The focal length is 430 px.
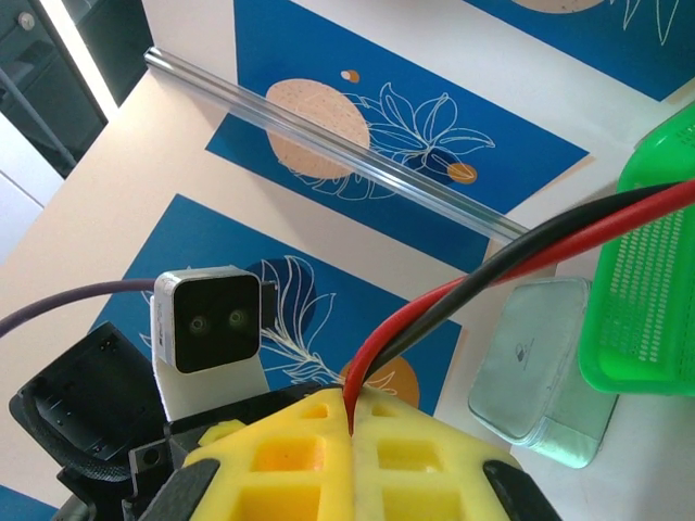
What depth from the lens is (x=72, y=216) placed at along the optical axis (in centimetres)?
76.5

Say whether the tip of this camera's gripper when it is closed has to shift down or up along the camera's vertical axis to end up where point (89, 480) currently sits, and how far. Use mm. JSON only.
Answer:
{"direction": "down", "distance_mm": 90}

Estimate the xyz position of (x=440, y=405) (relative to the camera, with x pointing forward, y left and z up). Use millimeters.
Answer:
(790, -176, -269)

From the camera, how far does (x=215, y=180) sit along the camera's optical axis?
836 millimetres

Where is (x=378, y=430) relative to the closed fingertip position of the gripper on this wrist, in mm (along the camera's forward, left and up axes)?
(-21, -4, 5)

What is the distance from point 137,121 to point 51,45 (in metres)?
1.939

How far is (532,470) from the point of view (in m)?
0.657

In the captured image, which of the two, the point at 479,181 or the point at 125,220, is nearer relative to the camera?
the point at 125,220

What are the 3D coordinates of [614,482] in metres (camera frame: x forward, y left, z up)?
(0.513, -0.327, -0.270)

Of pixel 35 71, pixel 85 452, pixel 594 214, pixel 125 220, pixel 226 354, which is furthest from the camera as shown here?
pixel 35 71

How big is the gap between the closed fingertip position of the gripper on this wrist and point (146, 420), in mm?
184

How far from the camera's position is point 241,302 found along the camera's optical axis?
20.0 centimetres

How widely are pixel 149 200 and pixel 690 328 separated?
857mm

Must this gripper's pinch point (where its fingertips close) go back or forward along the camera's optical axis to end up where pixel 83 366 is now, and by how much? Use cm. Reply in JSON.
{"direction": "forward", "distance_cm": 13.6}

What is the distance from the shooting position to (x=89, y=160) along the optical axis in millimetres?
800

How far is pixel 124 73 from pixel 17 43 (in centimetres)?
51.6

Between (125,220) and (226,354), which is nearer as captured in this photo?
(226,354)

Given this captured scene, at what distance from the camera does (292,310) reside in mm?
792

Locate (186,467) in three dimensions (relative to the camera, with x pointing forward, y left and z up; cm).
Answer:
(6.3, 2.4, -3.1)

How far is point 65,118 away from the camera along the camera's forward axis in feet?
7.858

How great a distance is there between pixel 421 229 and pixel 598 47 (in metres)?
0.449

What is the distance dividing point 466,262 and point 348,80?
1.407 ft

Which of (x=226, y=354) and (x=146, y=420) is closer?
(x=226, y=354)

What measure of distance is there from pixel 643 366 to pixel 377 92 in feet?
1.843

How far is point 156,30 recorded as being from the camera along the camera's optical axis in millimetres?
812

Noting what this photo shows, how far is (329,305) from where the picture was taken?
2.652ft

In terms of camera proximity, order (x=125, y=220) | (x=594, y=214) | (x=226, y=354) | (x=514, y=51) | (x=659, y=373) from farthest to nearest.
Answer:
(x=125, y=220) → (x=514, y=51) → (x=659, y=373) → (x=226, y=354) → (x=594, y=214)
